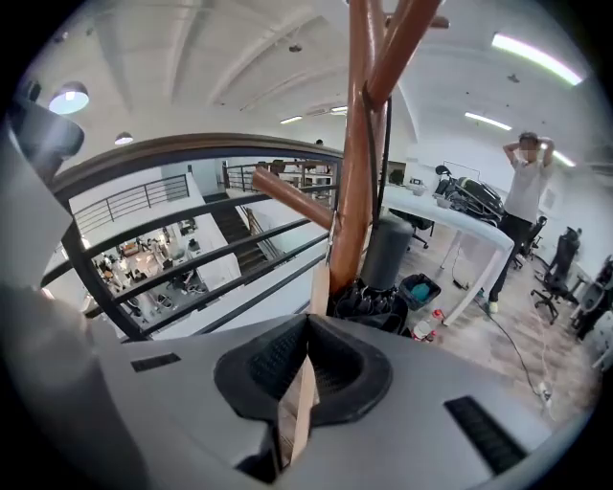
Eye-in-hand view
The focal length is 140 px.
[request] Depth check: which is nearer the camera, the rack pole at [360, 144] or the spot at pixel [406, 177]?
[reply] the rack pole at [360, 144]
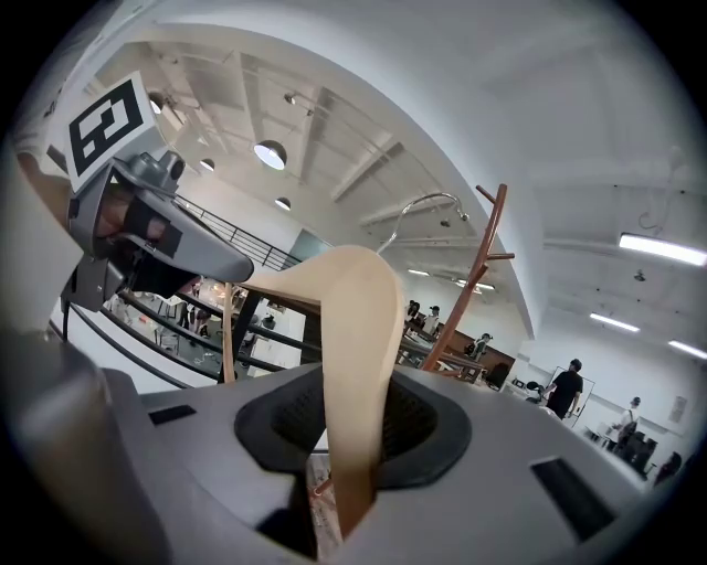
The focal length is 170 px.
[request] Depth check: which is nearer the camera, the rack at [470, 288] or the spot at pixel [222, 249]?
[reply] the spot at pixel [222, 249]
